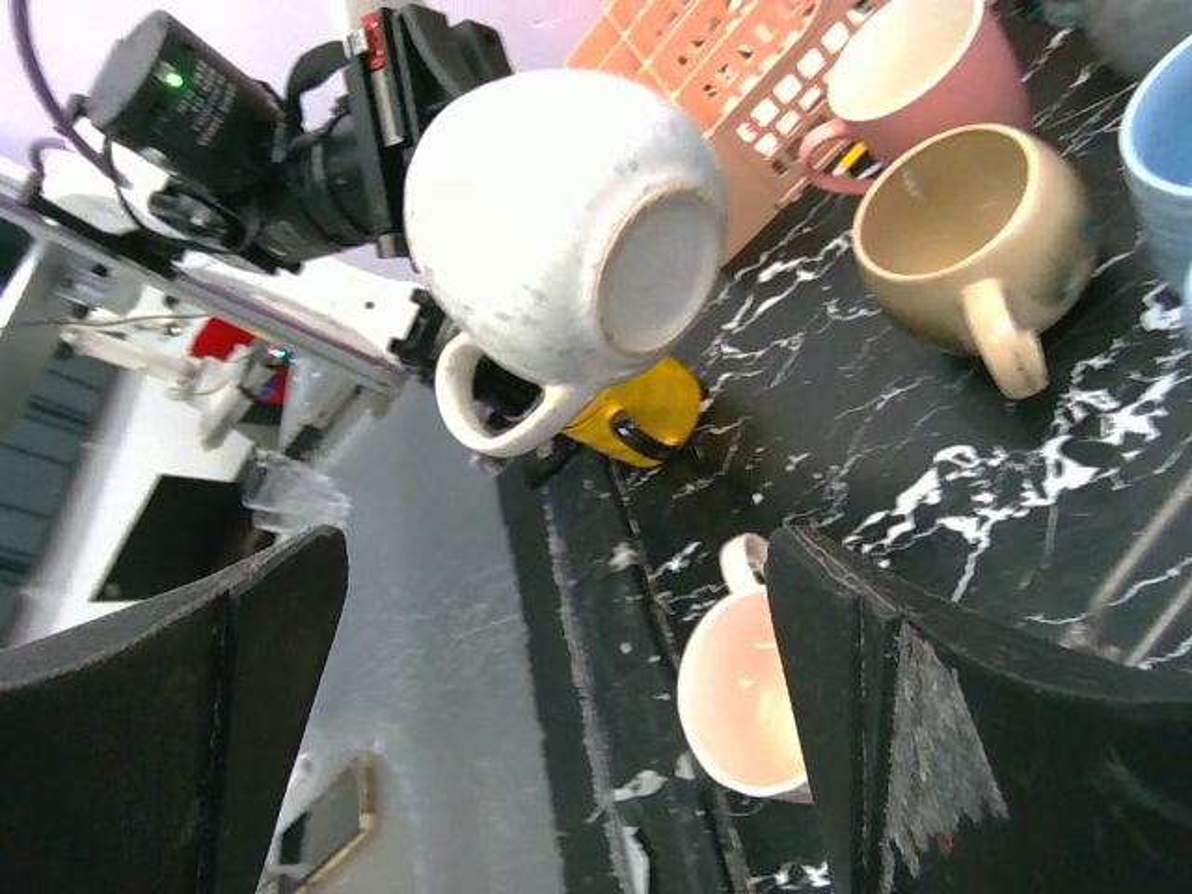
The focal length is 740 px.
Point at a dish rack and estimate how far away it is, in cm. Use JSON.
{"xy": [764, 82], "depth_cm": 48.7}
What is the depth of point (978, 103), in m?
0.36
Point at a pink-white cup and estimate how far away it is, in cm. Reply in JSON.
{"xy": [734, 699], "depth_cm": 34.5}
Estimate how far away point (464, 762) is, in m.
0.58
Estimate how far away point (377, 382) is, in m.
0.96
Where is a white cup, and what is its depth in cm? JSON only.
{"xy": [568, 194], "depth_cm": 19.1}
